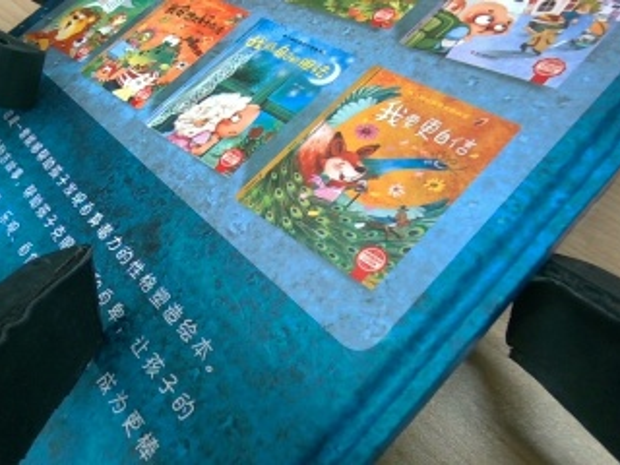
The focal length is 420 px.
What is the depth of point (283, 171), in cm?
10.6
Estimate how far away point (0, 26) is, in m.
0.275
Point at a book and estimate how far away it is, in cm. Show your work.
Location: (229, 111)
Endpoints: (184, 149), (311, 37)
Size in pixels = sqrt((311 - 184)^2 + (149 - 37)^2) = 169 px
True size ≈ 5.1 cm
Depth = focal length * true size / size in pixels = 420 * 5.1 / 169 = 12.7 cm
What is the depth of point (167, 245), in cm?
10.4
